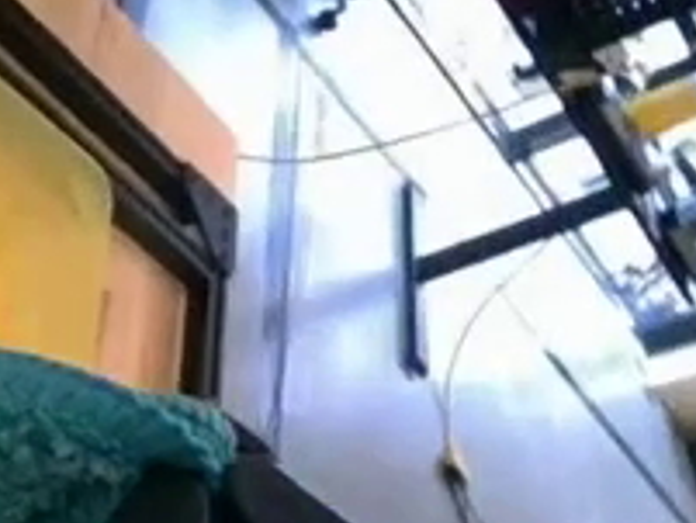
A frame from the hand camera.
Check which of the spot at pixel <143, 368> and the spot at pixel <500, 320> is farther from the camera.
spot at pixel <500, 320>

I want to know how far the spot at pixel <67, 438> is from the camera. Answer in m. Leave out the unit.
0.11

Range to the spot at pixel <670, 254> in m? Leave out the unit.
3.52

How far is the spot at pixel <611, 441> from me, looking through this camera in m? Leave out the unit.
5.11

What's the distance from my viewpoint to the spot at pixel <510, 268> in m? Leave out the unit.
4.80

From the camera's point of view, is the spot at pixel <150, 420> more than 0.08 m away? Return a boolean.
True

